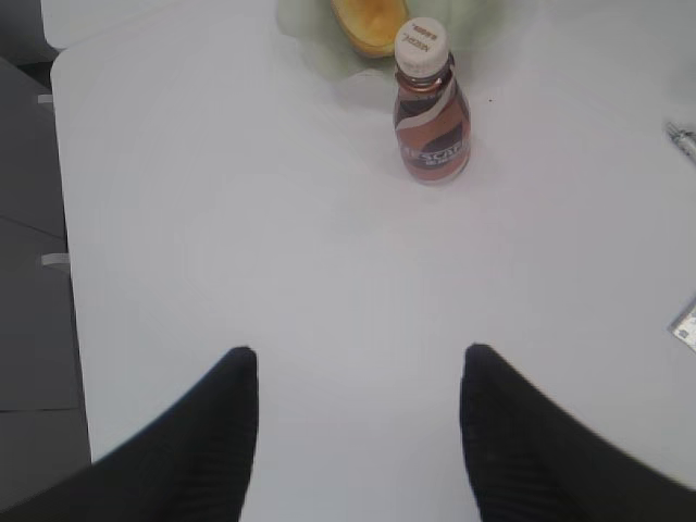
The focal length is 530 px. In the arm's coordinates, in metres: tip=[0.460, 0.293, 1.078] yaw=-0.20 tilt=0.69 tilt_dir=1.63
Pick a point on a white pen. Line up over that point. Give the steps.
White pen: pixel (678, 138)
Spot straight below the gripper: (438, 398)
Error right in the image ~ 0.196 m
Error up in the image ~ 0.200 m
Image right, in the arm's axes = (cos(yaw), sin(yaw)) = (cos(-0.20), sin(-0.20)) = (0.980, -0.199)
Image up, in the arm's axes = (-sin(yaw), cos(yaw)) = (0.199, 0.980)
Move = error right * image right + error up * image up = 0.196 * (0.980, -0.199) + 0.200 * (0.199, 0.980) = (0.232, 0.157) m
New position = tip + move = (0.460, 0.293) + (0.232, 0.157) = (0.692, 0.450) m
Distance to move = sqrt(0.232**2 + 0.157**2) = 0.280 m
Lined up already (within 0.02 m)? 0.280 >= 0.02, so no
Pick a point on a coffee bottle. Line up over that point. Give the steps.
Coffee bottle: pixel (431, 111)
Spot straight below the gripper: (438, 398)
Error right in the image ~ 0.010 m
Error up in the image ~ 0.184 m
Image right, in the arm's axes = (cos(yaw), sin(yaw)) = (cos(-0.20), sin(-0.20)) = (0.980, -0.199)
Image up, in the arm's axes = (-sin(yaw), cos(yaw)) = (0.199, 0.980)
Move = error right * image right + error up * image up = 0.010 * (0.980, -0.199) + 0.184 * (0.199, 0.980) = (0.046, 0.178) m
New position = tip + move = (0.460, 0.293) + (0.046, 0.178) = (0.506, 0.471) m
Distance to move = sqrt(0.046**2 + 0.178**2) = 0.184 m
Lined up already (within 0.02 m)? 0.184 >= 0.02, so no
